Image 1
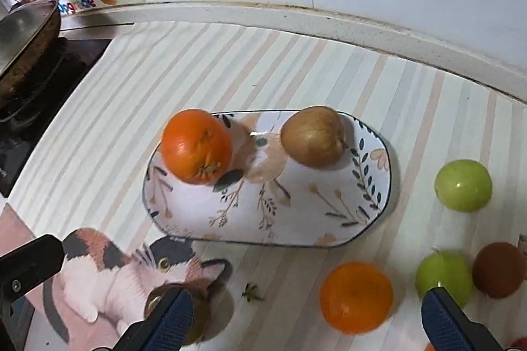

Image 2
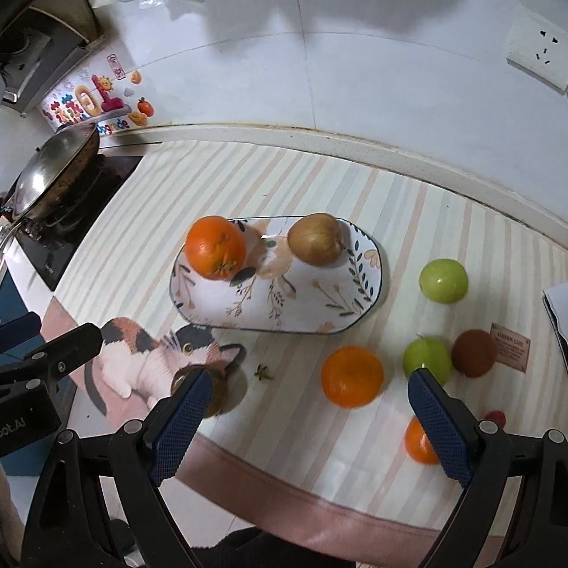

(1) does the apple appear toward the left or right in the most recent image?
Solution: right
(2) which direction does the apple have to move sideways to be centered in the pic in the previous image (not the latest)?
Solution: left
